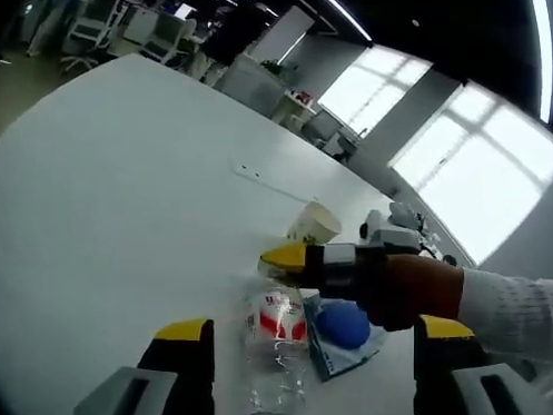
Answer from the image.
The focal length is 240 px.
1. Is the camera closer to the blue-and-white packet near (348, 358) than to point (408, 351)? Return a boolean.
true
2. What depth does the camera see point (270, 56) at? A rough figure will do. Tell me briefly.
Its depth is about 4955 mm.
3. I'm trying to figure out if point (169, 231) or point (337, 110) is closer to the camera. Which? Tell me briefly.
Point (169, 231) is closer to the camera.
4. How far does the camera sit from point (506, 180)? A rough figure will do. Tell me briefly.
I'd estimate 1515 mm.
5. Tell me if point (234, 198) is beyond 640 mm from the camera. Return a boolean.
false
